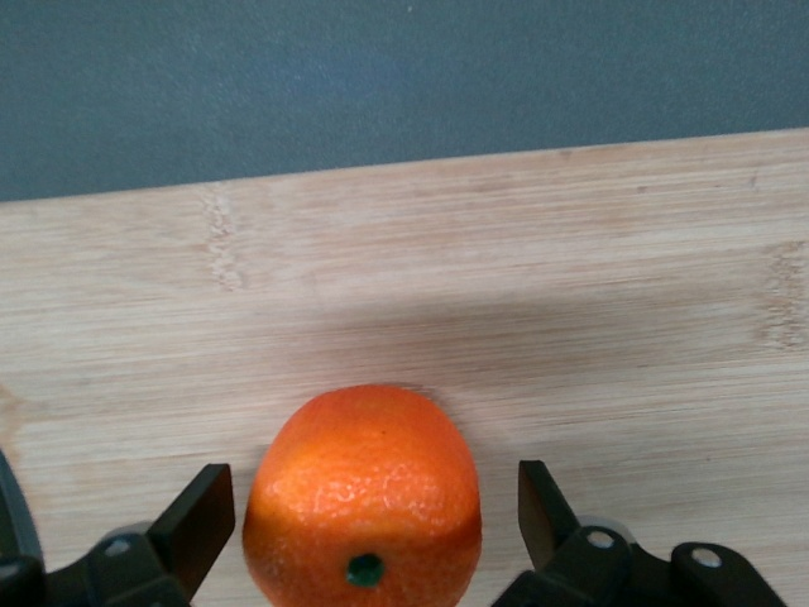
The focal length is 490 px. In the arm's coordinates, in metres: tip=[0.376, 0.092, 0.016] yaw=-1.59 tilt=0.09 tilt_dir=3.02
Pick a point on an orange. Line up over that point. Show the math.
Orange: pixel (364, 487)
Where the gripper would land: (377, 494)
Gap right in the picture ≈ 0.001 m
Gap up in the picture ≈ 0.026 m
Picture right, in the arm's axes = (cos(yaw), sin(yaw)) = (cos(-1.59), sin(-1.59)) = (-0.019, -1.000)
Picture up, in the arm's axes = (-sin(yaw), cos(yaw)) = (1.000, -0.019)
Move = gap right × picture right + gap up × picture up = 0.001 × (-0.019, -1.000) + 0.026 × (1.000, -0.019) = (0.026, -0.001) m
Target = tip + move = (0.376, 0.092) + (0.026, -0.001) = (0.402, 0.091) m
Length of the move = √(0.026² + (-0.001)²) = 0.026 m
Lined up already (within 0.02 m)? 0.026 ≥ 0.02, so no
